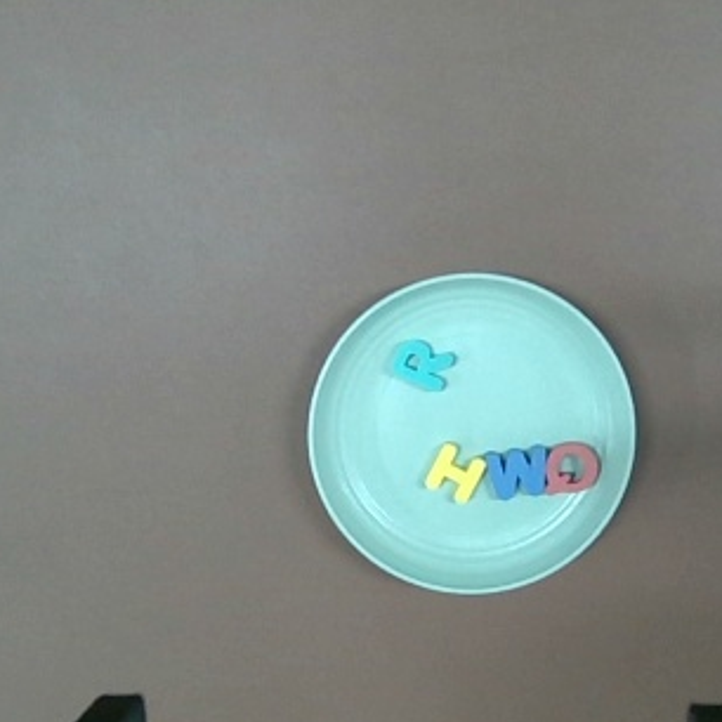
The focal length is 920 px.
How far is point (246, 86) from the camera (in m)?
0.543
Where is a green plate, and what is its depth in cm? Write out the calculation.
Position in the image: (534, 376)
Opposite edges: (310, 434), (635, 434)
Size in pixels = 635 - 310 = 325 px
Physical size ≈ 20.0 cm
Distance = focal length * physical size / size in pixels = 920 * 20.0 / 325 = 56.6 cm
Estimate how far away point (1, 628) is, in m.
0.593
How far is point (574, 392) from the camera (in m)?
0.578
